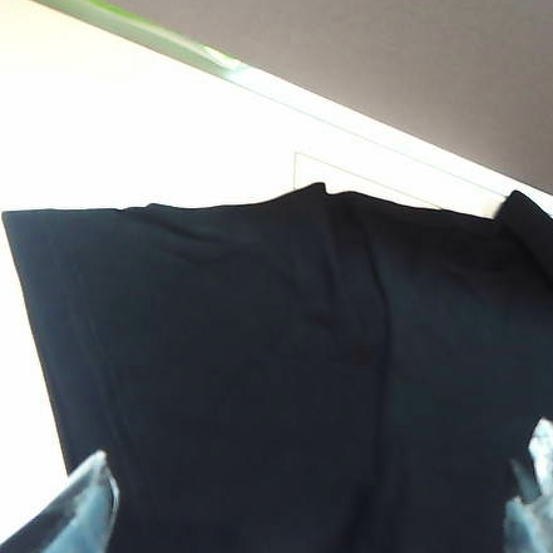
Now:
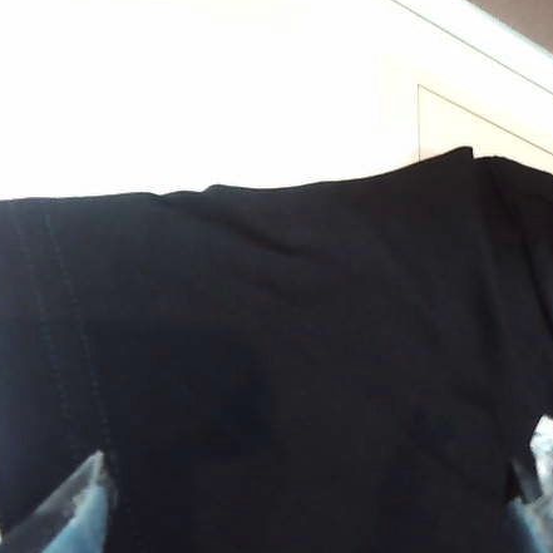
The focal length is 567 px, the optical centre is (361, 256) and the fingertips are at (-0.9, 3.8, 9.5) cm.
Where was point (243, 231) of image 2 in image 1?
[170, 228]
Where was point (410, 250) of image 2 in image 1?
[279, 242]
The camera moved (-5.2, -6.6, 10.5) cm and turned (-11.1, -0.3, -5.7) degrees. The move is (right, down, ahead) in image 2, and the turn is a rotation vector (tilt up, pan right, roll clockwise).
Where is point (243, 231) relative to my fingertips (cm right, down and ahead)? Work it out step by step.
Same point in image 1: (170, 228)
Lens distortion: small
With the camera's turn undone = (170, 228) rotated by (11.1, 0.3, 5.7) degrees = (177, 96)
Shift in y = 96 − 231 = -135 px
Pixels from centre = 96 − 256 = -160 px
Depth = (focal length × move down − pixels from centre × move ahead) ÷ shift = (567 × (-6.6) − (-160) × 10.5) ÷ (-135) = (-3742.2 − (-1680)) ÷ (-135) = -2062.2 ÷ (-135) = 15.3 cm
Right of the camera = (x − centre x) × depth ÷ focal length = (243 − 361) × 15.3 ÷ 567 = -3.2 cm
Down from the camera = (y − centre y) × depth ÷ focal length = (231 − 256) × 15.3 ÷ 567 = -0.7 cm
From the fingertips = (right, down, depth) − fingertips = (-3.2, -0.7, 15.3) − (-0.9, 3.8, 9.5) = (-2.3, -4.5, 5.8) cm
Between the fingers? no
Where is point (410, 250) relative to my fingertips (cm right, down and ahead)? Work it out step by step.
Same point in image 1: (279, 242)
Lens distortion: small
With the camera's turn undone = (279, 242) rotated by (11.1, 0.3, 5.7) degrees = (287, 122)
Shift in y = 122 − 250 = -128 px
Pixels from centre = 122 − 256 = -134 px
Depth = (focal length × move down − pixels from centre × move ahead) ÷ shift = (567 × (-6.6) − (-134) × 10.5) ÷ (-128) = (-3742.2 − (-1407)) ÷ (-128) = -2335.2 ÷ (-128) = 18.2 cm
Right of the camera = (x − centre x) × depth ÷ focal length = (410 − 361) × 18.2 ÷ 567 = 1.6 cm
Down from the camera = (y − centre y) × depth ÷ focal length = (250 − 256) × 18.2 ÷ 567 = -0.2 cm
From the fingertips = (right, down, depth) − fingertips = (1.6, -0.2, 18.2) − (-0.9, 3.8, 9.5) = (2.5, -4.0, 8.7) cm
Between the fingers? no
